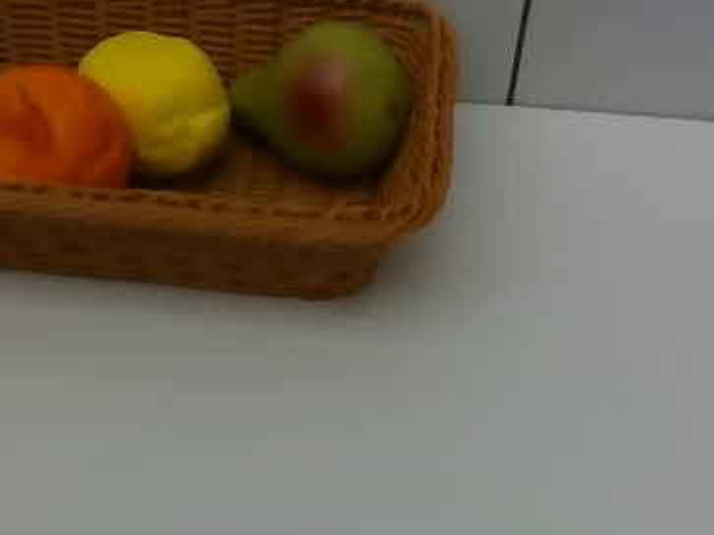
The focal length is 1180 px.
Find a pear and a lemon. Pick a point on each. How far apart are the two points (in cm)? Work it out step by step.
Pear: pixel (331, 99), depth ≈ 54.2 cm
Lemon: pixel (162, 79), depth ≈ 54.8 cm
Difference in the image plane ≈ 7.8 cm
Depth difference = 54.8 - 54.2 = 0.6 cm
Distance = √(difference in the image plane² + depth difference²) = √(7.8² + 0.6²) = 7.8 cm
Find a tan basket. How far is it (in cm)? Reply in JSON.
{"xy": [252, 227], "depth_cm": 47.2}
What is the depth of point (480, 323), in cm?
52.5
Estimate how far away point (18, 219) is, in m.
0.483
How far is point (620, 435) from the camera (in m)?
0.477
